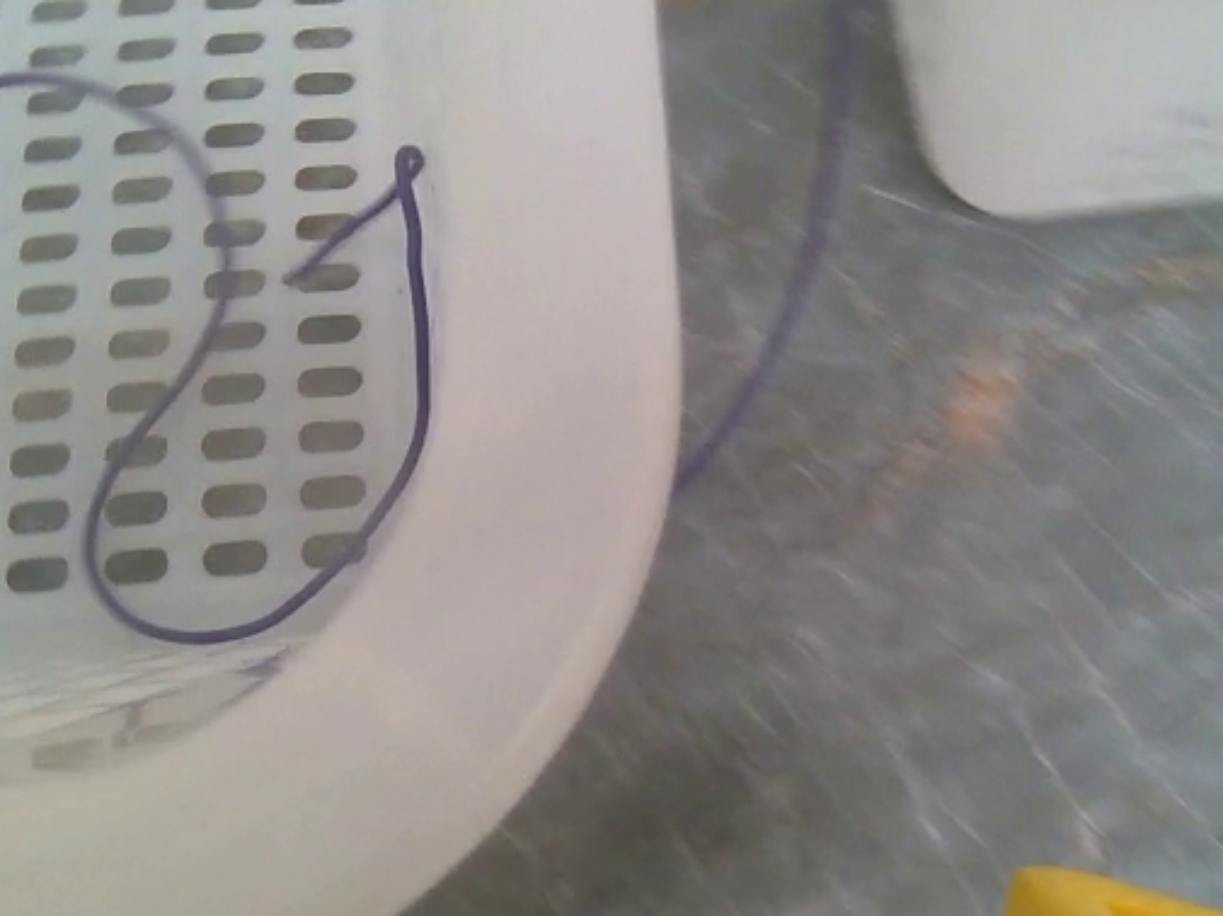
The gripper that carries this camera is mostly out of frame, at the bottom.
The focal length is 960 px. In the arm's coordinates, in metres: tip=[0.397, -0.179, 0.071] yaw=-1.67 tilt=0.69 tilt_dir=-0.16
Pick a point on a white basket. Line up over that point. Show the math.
White basket: at (1064, 90)
Spot straight below the gripper: (667, 867)
Error right in the picture ≈ 0.049 m
Error up in the picture ≈ 0.096 m
Picture right, in the arm's axes = (cos(yaw), sin(yaw)) = (cos(-1.67), sin(-1.67)) = (-0.099, -0.995)
Picture up, in the arm's axes = (-sin(yaw), cos(yaw)) = (0.995, -0.099)
Move = error right × picture right + error up × picture up = 0.049 × (-0.099, -0.995) + 0.096 × (0.995, -0.099) = (0.091, -0.058) m
Target = tip + move = (0.397, -0.179) + (0.091, -0.058) = (0.488, -0.237) m
Distance to move = √(0.091² + (-0.058)²) = 0.108 m
Already lined up (within 0.02 m)? 0.108 ≥ 0.02, so no
